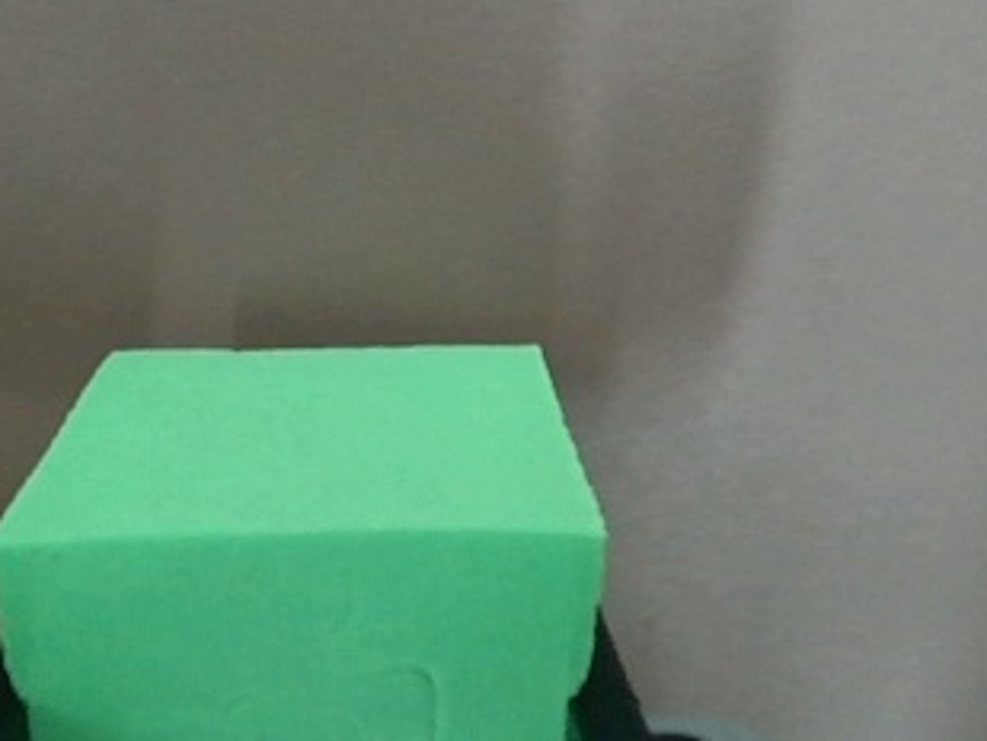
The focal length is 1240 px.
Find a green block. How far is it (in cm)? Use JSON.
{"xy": [301, 576], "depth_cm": 12.1}
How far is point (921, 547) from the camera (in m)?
0.19
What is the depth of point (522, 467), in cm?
13.2
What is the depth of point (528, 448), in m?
0.14
